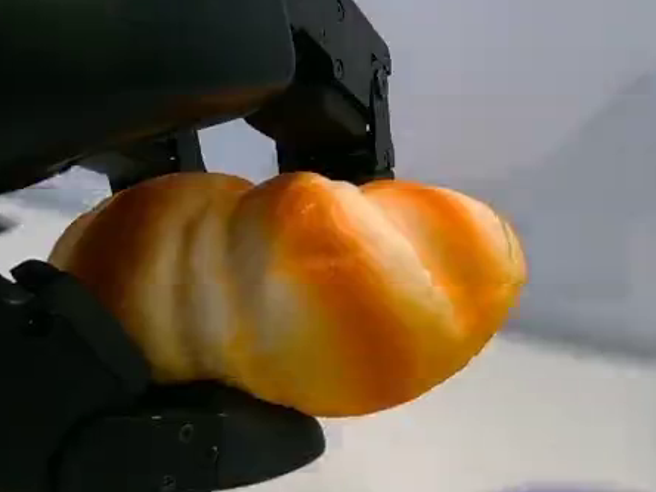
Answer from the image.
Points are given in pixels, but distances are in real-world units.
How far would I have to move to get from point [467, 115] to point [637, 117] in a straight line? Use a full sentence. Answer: Between point [467, 115] and point [637, 117], the distance is 10.7 cm.
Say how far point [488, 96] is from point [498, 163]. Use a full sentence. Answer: The straight-line distance between point [488, 96] and point [498, 163] is 4.7 cm.
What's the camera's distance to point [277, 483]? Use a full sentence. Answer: The estimated depth of point [277, 483] from the camera is 23.5 cm.
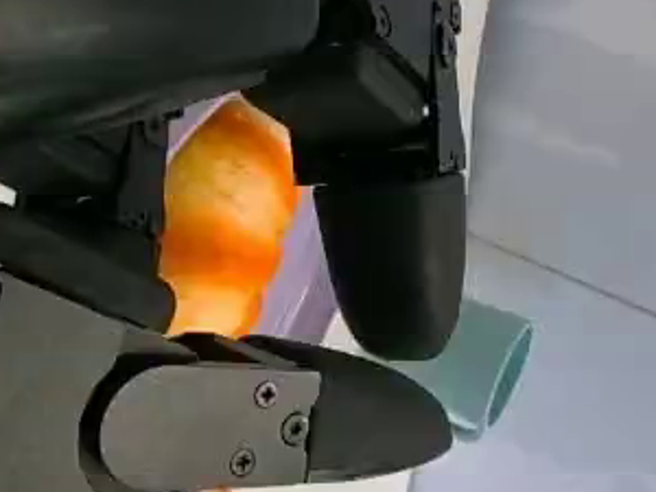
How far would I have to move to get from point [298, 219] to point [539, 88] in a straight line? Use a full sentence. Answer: Between point [298, 219] and point [539, 88], the distance is 25.9 cm.
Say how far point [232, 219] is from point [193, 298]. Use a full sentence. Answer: The straight-line distance between point [232, 219] and point [193, 298] is 3.0 cm.
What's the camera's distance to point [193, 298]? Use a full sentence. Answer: The estimated depth of point [193, 298] from the camera is 29.1 cm.
